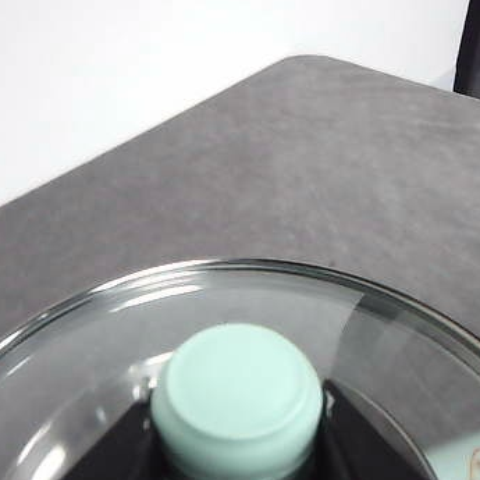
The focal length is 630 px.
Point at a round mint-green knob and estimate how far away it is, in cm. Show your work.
Position in the image: (235, 401)
Edges: (167, 364), (304, 462)
Size in the image = sqrt((304 - 167)^2 + (462 - 364)^2) = 168 px
True size: about 2.8 cm
Depth = focal length * true size / size in the image = 630 * 2.8 / 168 = 10.5 cm
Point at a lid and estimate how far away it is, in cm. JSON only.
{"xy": [25, 411], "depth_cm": 16.2}
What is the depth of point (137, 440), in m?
0.097
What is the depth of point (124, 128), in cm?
67.9
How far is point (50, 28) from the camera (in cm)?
56.0
